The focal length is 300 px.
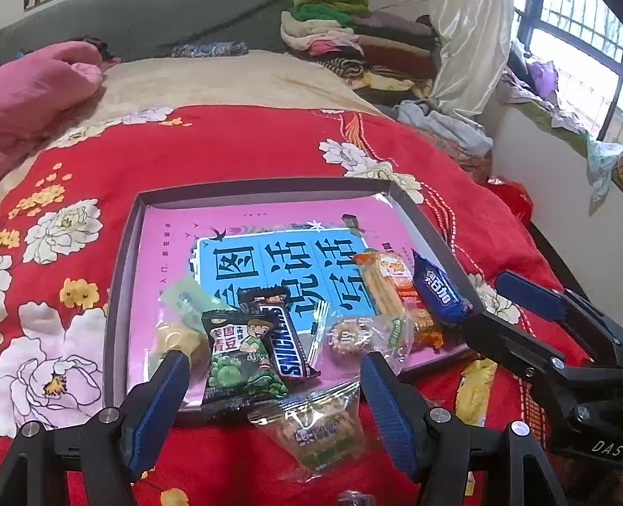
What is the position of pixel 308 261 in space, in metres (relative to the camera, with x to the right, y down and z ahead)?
(-0.002, 0.008, 0.275)

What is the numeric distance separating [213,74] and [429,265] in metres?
1.014

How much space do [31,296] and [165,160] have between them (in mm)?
269

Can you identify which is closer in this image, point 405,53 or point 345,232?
point 345,232

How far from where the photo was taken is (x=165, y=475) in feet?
0.405

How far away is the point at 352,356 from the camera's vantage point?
0.187 meters

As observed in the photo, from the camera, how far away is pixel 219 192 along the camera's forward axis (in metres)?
0.305

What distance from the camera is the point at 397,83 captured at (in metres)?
1.491

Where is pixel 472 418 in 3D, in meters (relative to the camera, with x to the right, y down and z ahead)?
(0.124, 0.117, 0.171)

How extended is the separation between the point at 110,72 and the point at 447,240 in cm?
165.5

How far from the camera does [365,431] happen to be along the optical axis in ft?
0.578

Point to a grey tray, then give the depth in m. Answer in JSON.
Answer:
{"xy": [121, 285], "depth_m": 0.200}

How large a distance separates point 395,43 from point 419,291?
179.6 centimetres

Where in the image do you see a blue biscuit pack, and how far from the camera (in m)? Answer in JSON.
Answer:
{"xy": [439, 293], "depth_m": 0.216}

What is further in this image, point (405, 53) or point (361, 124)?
point (405, 53)

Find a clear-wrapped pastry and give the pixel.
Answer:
(319, 434)

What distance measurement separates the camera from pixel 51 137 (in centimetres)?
47.7

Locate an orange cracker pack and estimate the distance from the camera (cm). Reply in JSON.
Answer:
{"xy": [394, 290], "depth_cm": 23.3}

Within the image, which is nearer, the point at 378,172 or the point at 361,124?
the point at 378,172

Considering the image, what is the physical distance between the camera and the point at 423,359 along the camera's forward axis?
21.9 cm

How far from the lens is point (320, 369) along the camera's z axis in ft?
0.638

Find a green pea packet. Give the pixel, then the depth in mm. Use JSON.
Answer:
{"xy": [242, 357], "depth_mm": 155}

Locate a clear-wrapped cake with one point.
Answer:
(350, 335)
